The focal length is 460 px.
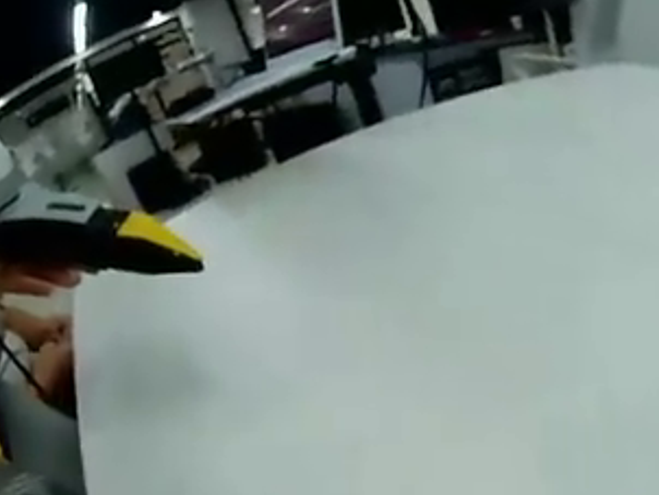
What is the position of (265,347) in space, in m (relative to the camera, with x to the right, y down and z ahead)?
(-0.035, 0.054, 0.245)

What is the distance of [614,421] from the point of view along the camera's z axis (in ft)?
0.462

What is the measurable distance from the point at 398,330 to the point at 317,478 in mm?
90

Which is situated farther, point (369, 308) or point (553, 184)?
point (553, 184)

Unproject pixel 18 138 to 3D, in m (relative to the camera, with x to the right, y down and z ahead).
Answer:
(-3.545, -1.528, 4.443)

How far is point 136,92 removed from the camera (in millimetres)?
3418

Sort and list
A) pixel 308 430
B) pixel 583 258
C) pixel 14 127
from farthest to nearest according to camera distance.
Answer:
pixel 14 127, pixel 583 258, pixel 308 430

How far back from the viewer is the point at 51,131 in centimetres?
460.0

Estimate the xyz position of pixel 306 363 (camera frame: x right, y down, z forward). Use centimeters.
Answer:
(-1.1, 5.7, 22.4)

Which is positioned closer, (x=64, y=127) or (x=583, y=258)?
(x=583, y=258)

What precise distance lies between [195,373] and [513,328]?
17.1 centimetres

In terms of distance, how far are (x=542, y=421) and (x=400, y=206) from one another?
233mm

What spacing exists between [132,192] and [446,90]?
102.08 inches

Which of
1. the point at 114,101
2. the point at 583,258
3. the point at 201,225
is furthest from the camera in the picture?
the point at 114,101

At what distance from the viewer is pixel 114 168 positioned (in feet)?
11.341

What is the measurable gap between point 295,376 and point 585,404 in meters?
0.134

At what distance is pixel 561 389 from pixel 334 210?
0.261 meters

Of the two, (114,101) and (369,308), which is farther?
(114,101)

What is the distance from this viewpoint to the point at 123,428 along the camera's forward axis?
0.220m

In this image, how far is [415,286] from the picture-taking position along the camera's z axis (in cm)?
25.6

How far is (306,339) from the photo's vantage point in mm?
241

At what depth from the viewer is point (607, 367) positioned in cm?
16.5

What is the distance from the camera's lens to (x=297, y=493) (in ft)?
0.507
